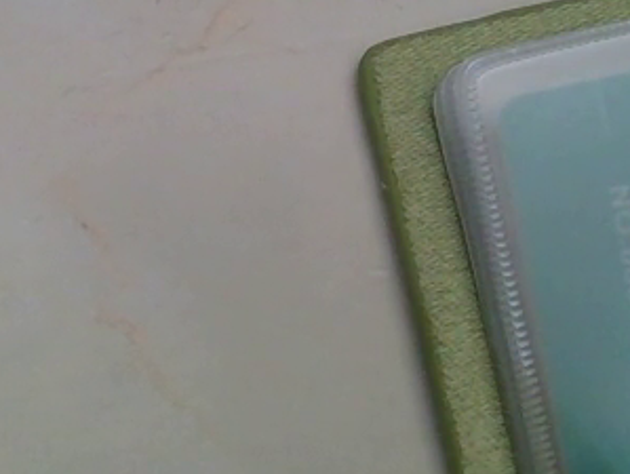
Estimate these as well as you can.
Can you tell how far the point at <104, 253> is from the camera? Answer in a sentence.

The camera sees the point at <104, 253> at a depth of 9.8 centimetres.

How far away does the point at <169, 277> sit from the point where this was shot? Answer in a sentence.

From the viewpoint of this photo, the point at <169, 277> is 9.9 centimetres away.

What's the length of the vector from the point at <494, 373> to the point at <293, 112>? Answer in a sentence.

The distance of the point at <494, 373> from the point at <293, 112> is about 4.0 centimetres.

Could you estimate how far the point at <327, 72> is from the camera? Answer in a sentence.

In camera coordinates, the point at <327, 72> has a depth of 10.1 centimetres.

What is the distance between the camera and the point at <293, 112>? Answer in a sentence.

The distance between the lens and the point at <293, 112> is 10.1 centimetres.

